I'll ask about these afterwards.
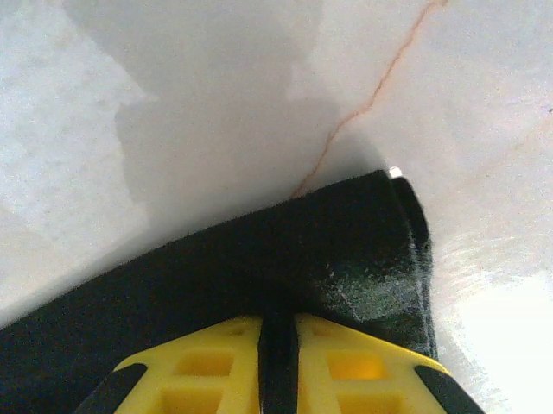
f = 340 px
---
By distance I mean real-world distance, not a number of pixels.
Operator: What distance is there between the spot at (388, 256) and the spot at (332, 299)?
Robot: Approximately 1.7 centimetres
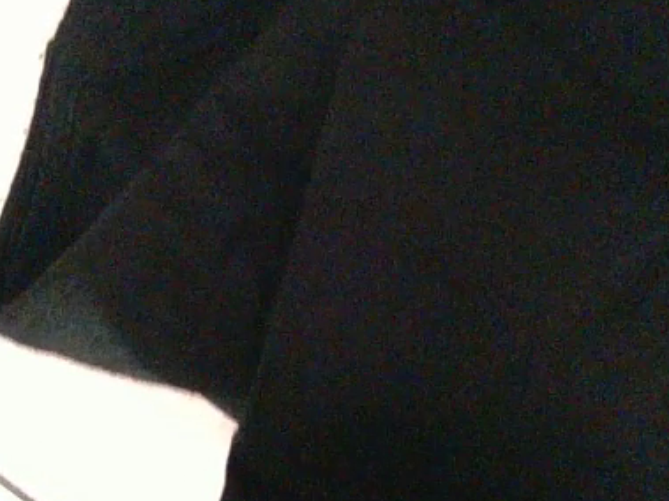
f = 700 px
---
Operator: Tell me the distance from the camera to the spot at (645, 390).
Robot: Approximately 12.4 centimetres
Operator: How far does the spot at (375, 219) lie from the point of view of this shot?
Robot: Approximately 12.6 centimetres
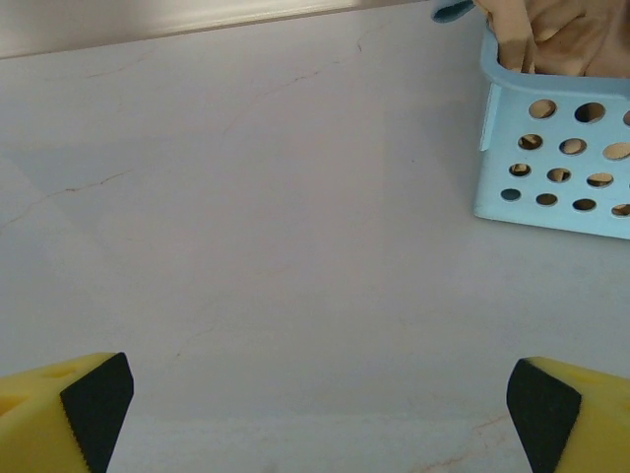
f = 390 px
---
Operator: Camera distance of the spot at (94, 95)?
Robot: Approximately 34.3 centimetres
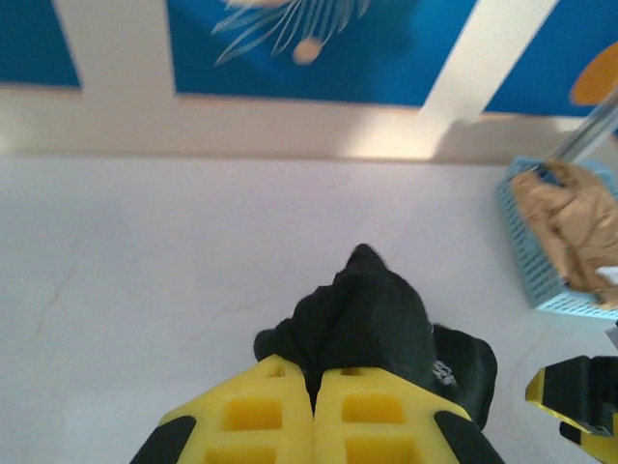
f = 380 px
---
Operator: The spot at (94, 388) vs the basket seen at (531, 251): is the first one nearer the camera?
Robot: Yes
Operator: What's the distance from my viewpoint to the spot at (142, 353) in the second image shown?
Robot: Approximately 13.5 centimetres
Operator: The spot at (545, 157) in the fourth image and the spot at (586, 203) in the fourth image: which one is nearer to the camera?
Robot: The spot at (586, 203) in the fourth image
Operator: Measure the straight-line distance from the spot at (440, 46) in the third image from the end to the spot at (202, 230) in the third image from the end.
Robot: Approximately 5.3 centimetres
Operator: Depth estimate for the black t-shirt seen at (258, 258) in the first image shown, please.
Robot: Approximately 7.6 centimetres
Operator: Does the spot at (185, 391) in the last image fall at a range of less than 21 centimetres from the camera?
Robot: No
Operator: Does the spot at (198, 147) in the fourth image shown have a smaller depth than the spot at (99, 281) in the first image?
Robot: No
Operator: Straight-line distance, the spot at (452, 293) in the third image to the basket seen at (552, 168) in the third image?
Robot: Approximately 6.7 centimetres
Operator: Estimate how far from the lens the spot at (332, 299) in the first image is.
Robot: Approximately 8.2 centimetres
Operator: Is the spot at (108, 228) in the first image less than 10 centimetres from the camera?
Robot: Yes
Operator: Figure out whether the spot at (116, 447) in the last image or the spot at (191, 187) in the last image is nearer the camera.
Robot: The spot at (116, 447) in the last image
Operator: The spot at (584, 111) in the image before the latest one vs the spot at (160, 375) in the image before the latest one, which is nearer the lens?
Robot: The spot at (584, 111) in the image before the latest one
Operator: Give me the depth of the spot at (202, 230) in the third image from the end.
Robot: Approximately 13.0 centimetres
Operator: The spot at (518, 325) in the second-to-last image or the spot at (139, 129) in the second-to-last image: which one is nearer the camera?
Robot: The spot at (518, 325) in the second-to-last image
